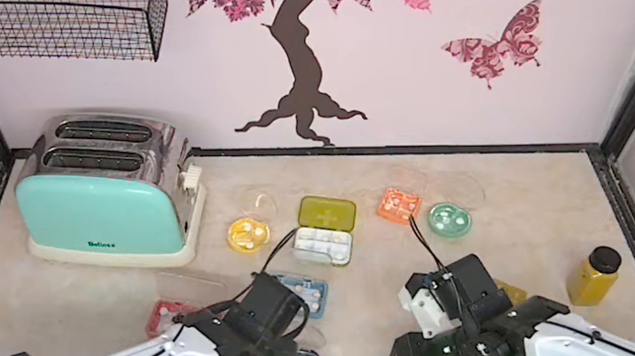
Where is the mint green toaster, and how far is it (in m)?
(110, 190), 0.978 m
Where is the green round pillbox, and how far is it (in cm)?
(447, 220), 112.7 cm
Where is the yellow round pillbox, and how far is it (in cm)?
(248, 236), 109.6 cm
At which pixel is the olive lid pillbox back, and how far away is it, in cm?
(324, 233), 110.3 cm
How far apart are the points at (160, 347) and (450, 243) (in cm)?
65.7
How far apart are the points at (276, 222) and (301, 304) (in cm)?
38.7
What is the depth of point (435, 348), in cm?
78.1
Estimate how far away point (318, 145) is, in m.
1.266
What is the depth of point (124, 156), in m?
0.982
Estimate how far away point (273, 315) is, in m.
0.722
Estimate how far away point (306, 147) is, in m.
1.262
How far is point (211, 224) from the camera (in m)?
1.123
